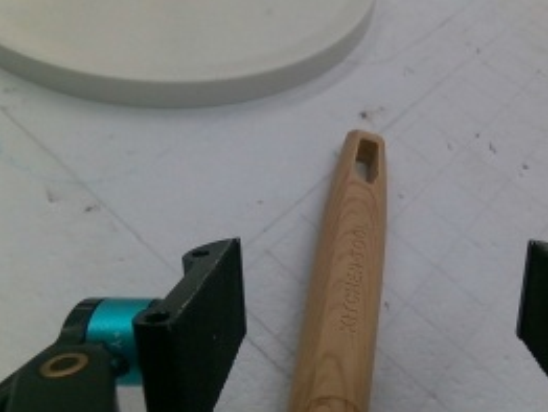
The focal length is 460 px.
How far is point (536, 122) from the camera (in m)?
0.22
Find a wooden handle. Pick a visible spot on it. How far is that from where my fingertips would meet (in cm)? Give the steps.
Where the fingertips would meet: at (377, 278), depth ~ 11.4 cm
Wooden handle: at (337, 337), depth ~ 12.7 cm
Forward = object depth - fingertip depth = 12.7 - 11.4 = 1.3 cm
Right of the fingertips ~ -1.0 cm
Down from the fingertips ~ 1.7 cm
Total distance = sqrt(forward**2 + right**2 + down**2) = sqrt(1.3**2 + (-1.0)**2 + 1.7**2) = 2.4 cm
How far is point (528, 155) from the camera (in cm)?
20.5
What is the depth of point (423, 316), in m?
0.16
